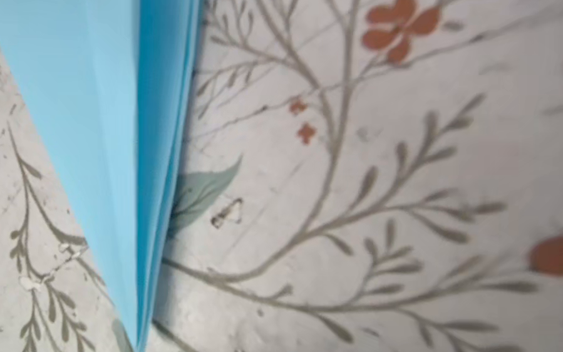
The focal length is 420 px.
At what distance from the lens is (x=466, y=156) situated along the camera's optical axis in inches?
3.52

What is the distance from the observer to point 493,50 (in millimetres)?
90

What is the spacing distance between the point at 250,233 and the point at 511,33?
5.8 centimetres

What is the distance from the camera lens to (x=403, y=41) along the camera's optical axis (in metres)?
0.094

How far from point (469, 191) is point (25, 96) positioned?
0.122 m

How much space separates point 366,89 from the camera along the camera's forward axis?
0.095 meters

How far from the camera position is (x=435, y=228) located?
0.293 feet

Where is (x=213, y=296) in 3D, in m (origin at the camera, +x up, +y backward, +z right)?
(-0.027, -0.099, -0.016)

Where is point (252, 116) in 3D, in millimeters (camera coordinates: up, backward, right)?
(13, -101, -8)

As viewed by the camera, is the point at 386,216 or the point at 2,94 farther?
the point at 2,94

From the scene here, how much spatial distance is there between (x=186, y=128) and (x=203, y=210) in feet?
0.066

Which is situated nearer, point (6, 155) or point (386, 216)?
point (386, 216)

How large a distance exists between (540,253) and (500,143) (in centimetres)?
1.8

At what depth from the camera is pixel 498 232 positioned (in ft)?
0.285

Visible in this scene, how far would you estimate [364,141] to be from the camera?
0.308ft

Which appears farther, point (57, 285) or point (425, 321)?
point (57, 285)

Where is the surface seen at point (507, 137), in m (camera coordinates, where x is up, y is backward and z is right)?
(0.006, -0.088, 0.037)

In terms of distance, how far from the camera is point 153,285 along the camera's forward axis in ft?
0.328

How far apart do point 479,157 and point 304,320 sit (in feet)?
0.142

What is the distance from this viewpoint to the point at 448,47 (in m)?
0.092

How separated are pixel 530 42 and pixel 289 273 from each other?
2.23 inches
